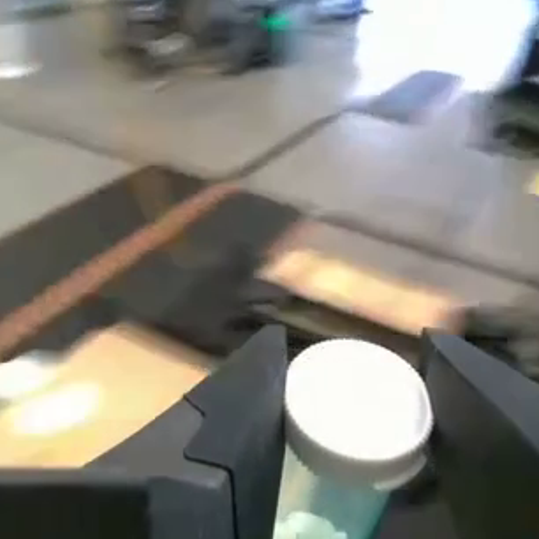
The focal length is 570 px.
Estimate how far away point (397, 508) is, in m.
0.48
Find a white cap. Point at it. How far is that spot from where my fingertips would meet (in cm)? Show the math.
Where the fingertips would meet: pixel (353, 362), depth ≈ 11.0 cm
White cap: pixel (356, 398), depth ≈ 9.8 cm
Forward = object depth − fingertip depth = 9.8 − 11.0 = -1.2 cm
Right of the fingertips ≈ 0.0 cm
Down from the fingertips ≈ 0.4 cm
Distance = √(forward² + right² + down²) = √((-1.2)² + 0.0² + 0.4²) = 1.3 cm
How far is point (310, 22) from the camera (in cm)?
463.8
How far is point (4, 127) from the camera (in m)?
3.15
